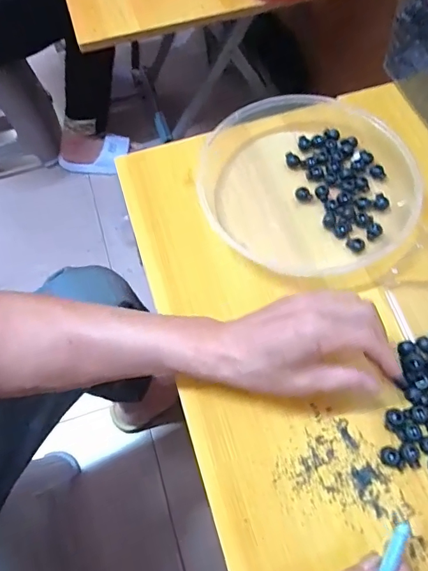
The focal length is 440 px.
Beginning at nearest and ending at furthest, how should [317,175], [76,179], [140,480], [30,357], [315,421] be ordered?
1. [30,357]
2. [315,421]
3. [317,175]
4. [140,480]
5. [76,179]

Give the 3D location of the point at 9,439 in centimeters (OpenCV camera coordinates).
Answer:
(-20.5, 15.3, 44.5)

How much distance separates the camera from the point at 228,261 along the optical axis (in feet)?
1.71

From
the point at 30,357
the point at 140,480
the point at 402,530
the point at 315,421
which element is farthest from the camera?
the point at 140,480

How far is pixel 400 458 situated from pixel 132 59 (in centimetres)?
124.4

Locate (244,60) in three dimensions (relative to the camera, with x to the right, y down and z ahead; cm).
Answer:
(6.9, -51.0, 95.2)

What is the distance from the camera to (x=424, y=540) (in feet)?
1.16

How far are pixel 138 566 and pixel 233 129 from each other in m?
0.77

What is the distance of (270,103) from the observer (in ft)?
1.63

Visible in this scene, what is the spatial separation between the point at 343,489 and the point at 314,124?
0.40 metres

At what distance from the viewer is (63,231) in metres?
1.22

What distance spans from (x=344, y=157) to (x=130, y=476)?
713 millimetres

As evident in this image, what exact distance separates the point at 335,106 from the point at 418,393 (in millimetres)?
356

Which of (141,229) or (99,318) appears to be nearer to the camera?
(99,318)

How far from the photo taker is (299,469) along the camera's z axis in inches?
14.82

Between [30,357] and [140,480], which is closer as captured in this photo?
[30,357]

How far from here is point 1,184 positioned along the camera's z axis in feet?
3.74

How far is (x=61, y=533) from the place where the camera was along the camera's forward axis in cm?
81.1

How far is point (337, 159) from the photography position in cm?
49.9

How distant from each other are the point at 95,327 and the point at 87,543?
2.109 ft

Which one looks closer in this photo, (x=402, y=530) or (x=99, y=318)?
(x=402, y=530)

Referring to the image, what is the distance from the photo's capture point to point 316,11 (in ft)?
2.85

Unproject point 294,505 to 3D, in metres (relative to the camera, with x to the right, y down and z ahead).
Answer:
(0.065, 0.177, 0.367)
